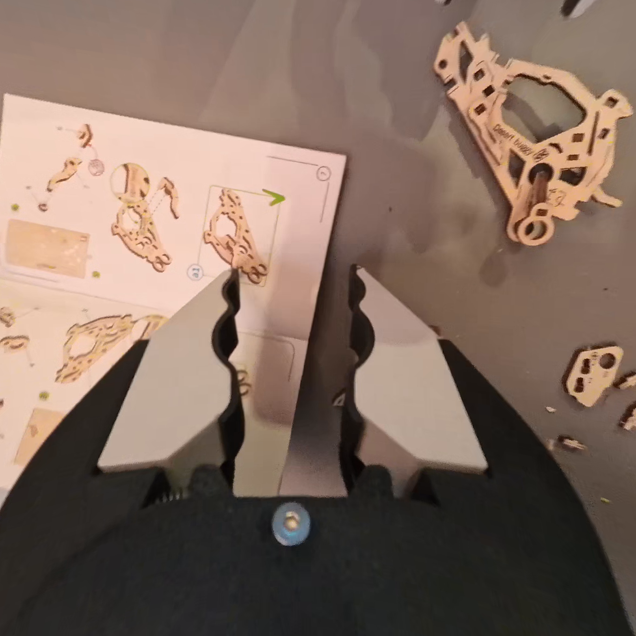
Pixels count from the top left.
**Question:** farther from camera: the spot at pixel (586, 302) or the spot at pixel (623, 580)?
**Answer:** the spot at pixel (623, 580)

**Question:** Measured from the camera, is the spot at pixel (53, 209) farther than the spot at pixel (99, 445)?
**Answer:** yes

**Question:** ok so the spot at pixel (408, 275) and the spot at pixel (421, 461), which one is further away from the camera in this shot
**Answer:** the spot at pixel (408, 275)

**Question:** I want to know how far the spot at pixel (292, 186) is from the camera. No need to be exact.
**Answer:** 14 cm

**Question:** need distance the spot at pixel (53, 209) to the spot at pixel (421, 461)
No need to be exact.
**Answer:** 19 cm

